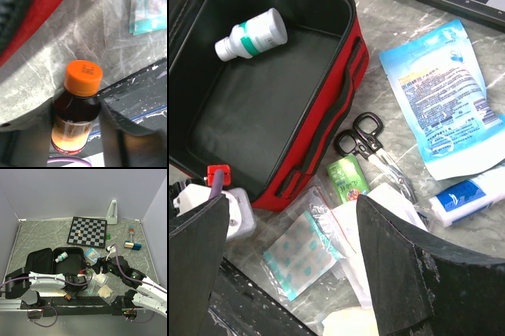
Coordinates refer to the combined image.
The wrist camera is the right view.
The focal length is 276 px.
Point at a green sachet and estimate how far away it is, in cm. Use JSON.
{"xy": [347, 178], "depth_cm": 31.3}
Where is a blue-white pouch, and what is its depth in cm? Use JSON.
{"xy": [443, 91], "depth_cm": 29.9}
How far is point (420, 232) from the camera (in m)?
0.09
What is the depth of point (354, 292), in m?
0.30
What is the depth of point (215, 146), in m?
0.41
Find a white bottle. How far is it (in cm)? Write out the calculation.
Location: (252, 35)
Edges: (217, 54), (283, 22)
Size in pixels = sqrt((283 - 217)**2 + (54 - 22)**2) = 73 px
Physical size ~ 10.6 cm
Depth = focal length * physical size / size in pixels = 276 * 10.6 / 73 = 40.1 cm
